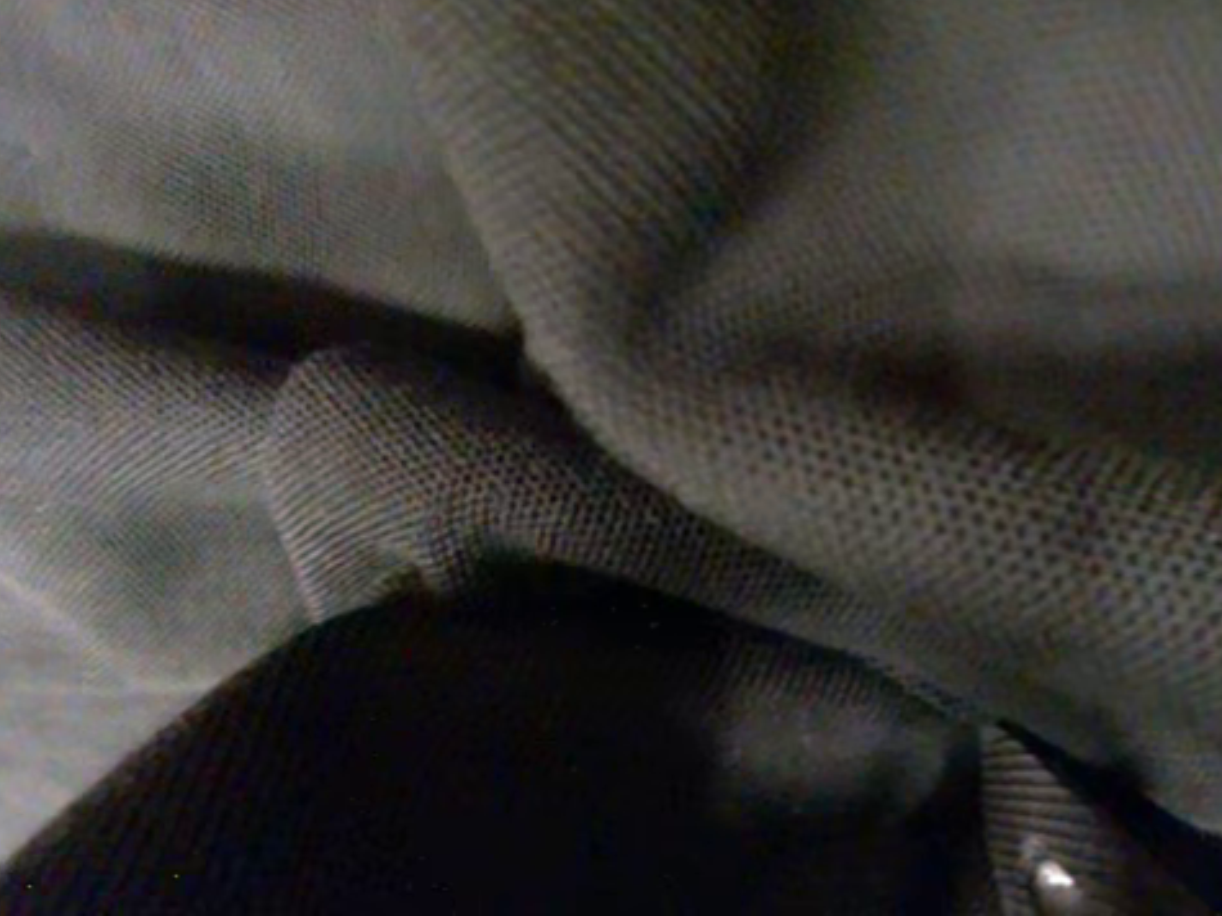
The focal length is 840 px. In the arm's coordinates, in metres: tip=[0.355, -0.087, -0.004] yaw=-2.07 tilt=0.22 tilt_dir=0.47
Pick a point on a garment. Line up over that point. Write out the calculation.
Garment: pixel (927, 222)
Where the gripper would land: (744, 711)
Gap right in the image ≈ 0.018 m
Gap up in the image ≈ 0.059 m
Image right, in the arm's axes = (cos(yaw), sin(yaw)) = (cos(-2.07), sin(-2.07)) = (-0.479, -0.878)
Image up, in the arm's axes = (-sin(yaw), cos(yaw)) = (0.878, -0.479)
Move = gap right × image right + gap up × image up = 0.018 × (-0.479, -0.878) + 0.059 × (0.878, -0.479) = (0.043, -0.044) m
Goal = tip + move = (0.355, -0.087) + (0.043, -0.044) = (0.398, -0.131) m
Distance to move = √(0.043² + (-0.044)²) = 0.062 m
Lined up already (within 0.02 m)? 0.062 ≥ 0.02, so no
